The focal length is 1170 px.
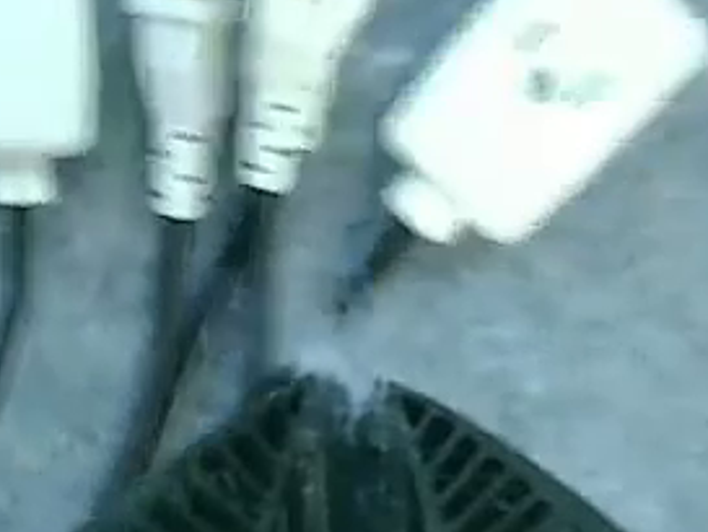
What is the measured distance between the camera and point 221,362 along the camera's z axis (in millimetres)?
210

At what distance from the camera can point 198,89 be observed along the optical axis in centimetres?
19.4

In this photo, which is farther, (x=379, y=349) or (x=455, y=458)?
(x=379, y=349)

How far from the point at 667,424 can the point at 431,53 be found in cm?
7.7

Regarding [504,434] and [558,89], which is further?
[504,434]

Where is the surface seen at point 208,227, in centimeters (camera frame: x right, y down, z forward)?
(-2.5, -0.7, 20.8)

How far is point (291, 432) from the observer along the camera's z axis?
0.117 m

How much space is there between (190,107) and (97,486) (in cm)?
7.0

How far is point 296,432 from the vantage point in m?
0.117

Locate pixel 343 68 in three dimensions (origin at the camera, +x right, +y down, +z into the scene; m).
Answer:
(-0.002, -0.035, 0.204)

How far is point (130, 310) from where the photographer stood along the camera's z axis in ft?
0.692

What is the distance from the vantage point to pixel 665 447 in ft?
0.671

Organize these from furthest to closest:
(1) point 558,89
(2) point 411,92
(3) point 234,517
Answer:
(2) point 411,92 → (1) point 558,89 → (3) point 234,517

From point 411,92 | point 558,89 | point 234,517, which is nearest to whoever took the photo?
point 234,517

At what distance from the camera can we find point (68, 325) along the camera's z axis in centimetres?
21.3

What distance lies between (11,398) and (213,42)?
2.92 inches

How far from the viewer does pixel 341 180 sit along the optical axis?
0.206 m

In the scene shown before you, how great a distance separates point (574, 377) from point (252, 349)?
57mm

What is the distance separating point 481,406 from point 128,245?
0.224 feet

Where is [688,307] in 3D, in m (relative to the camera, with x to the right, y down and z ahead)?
(0.058, 0.007, 0.202)

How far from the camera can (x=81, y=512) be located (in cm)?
21.5

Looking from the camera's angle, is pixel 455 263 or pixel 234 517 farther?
pixel 455 263
